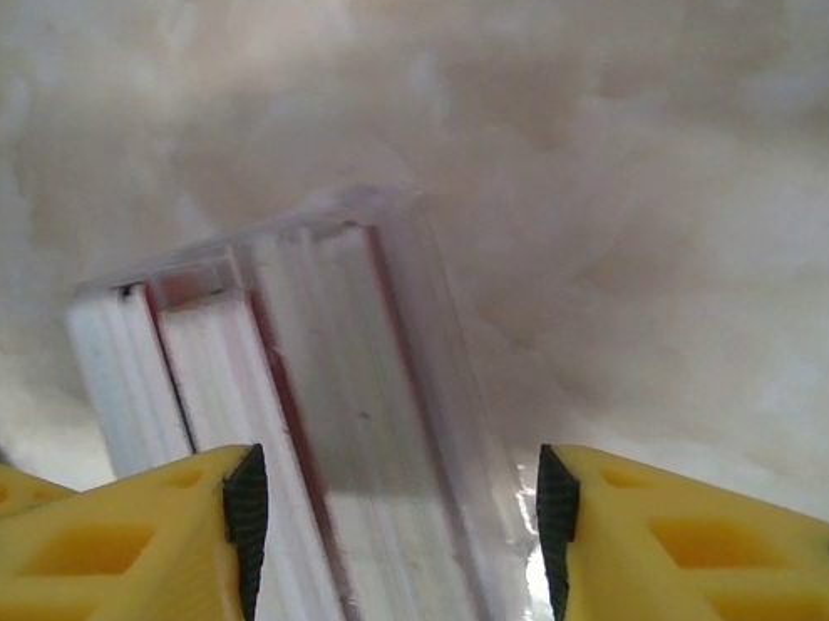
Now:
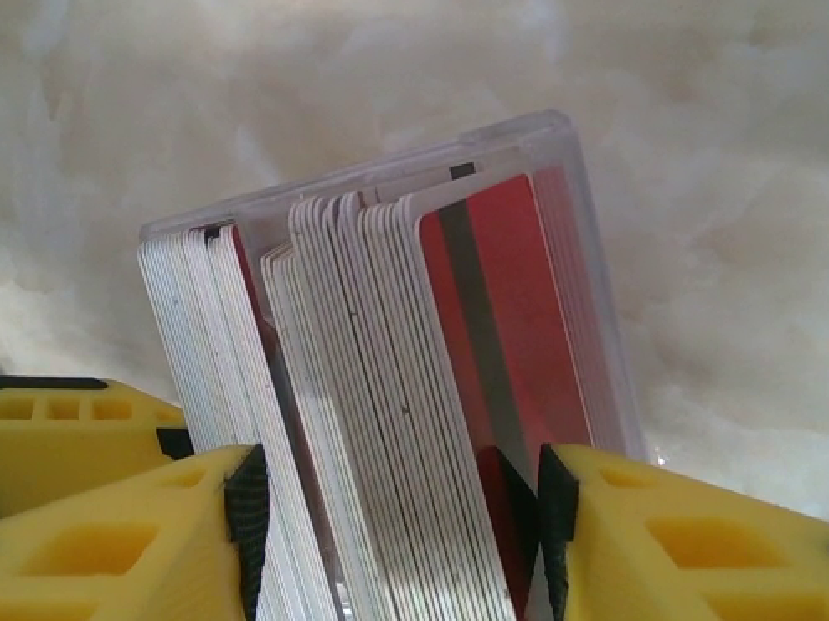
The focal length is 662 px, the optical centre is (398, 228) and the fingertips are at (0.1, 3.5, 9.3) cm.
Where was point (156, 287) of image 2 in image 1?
[80, 341]
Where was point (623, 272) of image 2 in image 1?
[513, 304]
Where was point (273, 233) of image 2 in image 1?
[184, 288]
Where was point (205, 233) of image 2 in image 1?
[120, 292]
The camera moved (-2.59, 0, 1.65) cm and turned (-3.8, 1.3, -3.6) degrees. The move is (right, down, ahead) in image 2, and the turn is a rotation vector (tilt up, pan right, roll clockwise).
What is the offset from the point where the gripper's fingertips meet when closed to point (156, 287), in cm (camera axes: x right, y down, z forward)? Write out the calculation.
In image 1: (80, 341)
Lens distortion: small
Corrected for the turn = (80, 341) rotated by (3.8, -1.3, 3.6) degrees = (59, 277)
Parallax in x = 59 − 156 = -97 px
Pixels from centre = 59 − 398 = -339 px
Depth = (focal length × move right − pixels from centre × move ahead) / parallax = (662 × (-2.59) − (-339) × 1.65) / (-97) = (-1714.58 − (-559.35)) / (-97) = -1155.23 / (-97) = 11.9 cm
Right of the camera = (x − centre x) × depth / focal length = (156 − 398) × 11.9 / 662 = -4.4 cm
Down from the camera = (y − centre y) × depth / focal length = (287 − 228) × 11.9 / 662 = 1.1 cm
Offset = (right, down, depth) − fingertips = (-4.4, 1.1, 11.9) − (0.1, 3.5, 9.3) = (-4.5, -2.4, 2.6) cm
Is that point where the fingertips would close? no
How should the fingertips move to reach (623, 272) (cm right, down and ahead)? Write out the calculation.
In image 1: (513, 304)
Lens distortion: small
Corrected for the turn = (513, 304) rotated by (3.8, -1.3, 3.6) degrees = (493, 266)
Parallax in x = 493 − 623 = -130 px
Pixels from centre = 493 − 398 = 95 px
Depth = (focal length × move right − pixels from centre × move ahead) / parallax = (662 × (-2.59) − 95 × 1.65) / (-130) = (-1714.58 − 156.75) / (-130) = -1871.33 / (-130) = 14.4 cm
Right of the camera = (x − centre x) × depth / focal length = (623 − 398) × 14.4 / 662 = 4.9 cm
Down from the camera = (y − centre y) × depth / focal length = (272 − 228) × 14.4 / 662 = 1.0 cm
Offset = (right, down, depth) − fingertips = (4.9, 1.0, 14.4) − (0.1, 3.5, 9.3) = (4.8, -2.5, 5.1) cm
Is that point where the fingertips would close? no
